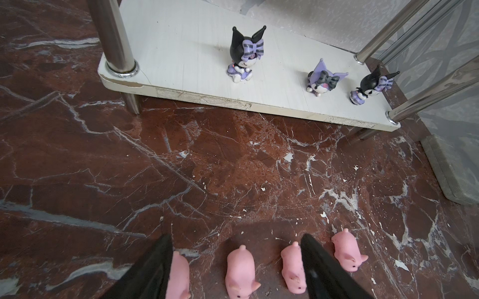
Query: Position of the figurine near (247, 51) w.r.t. the fingertips, camera axes x right, y down, z forward, in m.
Result: (0.010, -0.153, 0.096)
Query: Give three numbers, x, y, z, in m: the position of the pink pig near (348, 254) relative to the camera, with axes x right, y down, z forward.
Result: (0.146, 0.132, 0.224)
